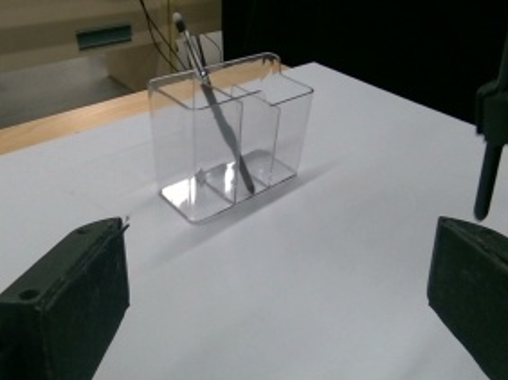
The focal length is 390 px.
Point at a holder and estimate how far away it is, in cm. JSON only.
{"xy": [227, 123], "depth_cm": 27.9}
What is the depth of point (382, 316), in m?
0.26
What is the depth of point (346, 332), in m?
0.25
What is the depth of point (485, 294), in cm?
7.7
